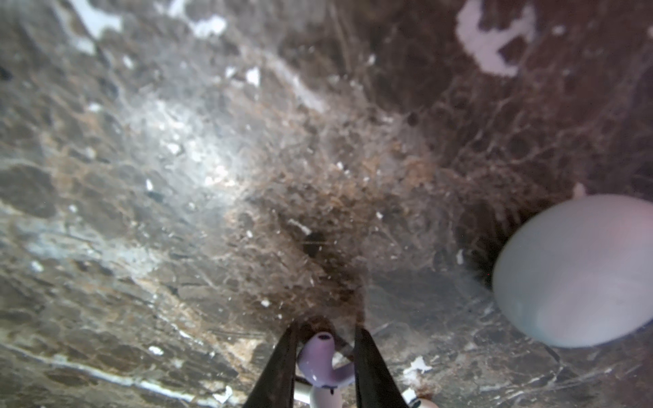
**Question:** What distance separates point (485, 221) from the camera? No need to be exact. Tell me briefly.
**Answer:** Approximately 8 centimetres.

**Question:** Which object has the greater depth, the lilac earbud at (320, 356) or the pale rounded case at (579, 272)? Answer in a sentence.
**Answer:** The lilac earbud sits farther back.

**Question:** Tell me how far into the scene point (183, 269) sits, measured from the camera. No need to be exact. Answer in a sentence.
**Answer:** I'd estimate 8 centimetres.

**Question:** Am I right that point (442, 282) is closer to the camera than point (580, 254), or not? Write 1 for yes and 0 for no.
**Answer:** 0

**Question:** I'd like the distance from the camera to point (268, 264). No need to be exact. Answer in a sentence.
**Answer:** It's 8 centimetres away.

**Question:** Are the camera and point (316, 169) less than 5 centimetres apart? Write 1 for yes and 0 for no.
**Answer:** 0

